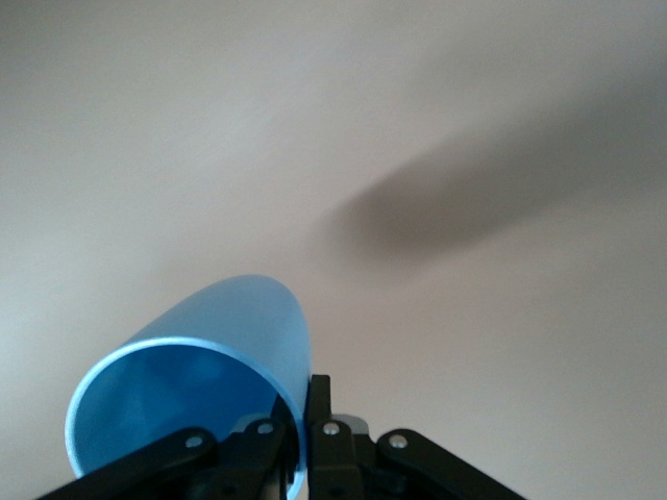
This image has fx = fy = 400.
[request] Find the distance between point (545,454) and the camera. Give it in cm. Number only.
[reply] 39.7
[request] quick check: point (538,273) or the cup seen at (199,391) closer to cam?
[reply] cup seen at (199,391)
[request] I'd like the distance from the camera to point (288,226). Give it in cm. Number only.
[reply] 34.2
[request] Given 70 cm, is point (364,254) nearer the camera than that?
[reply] yep
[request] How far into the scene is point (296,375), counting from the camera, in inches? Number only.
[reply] 5.5
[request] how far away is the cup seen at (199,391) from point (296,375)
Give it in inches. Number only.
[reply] 2.7
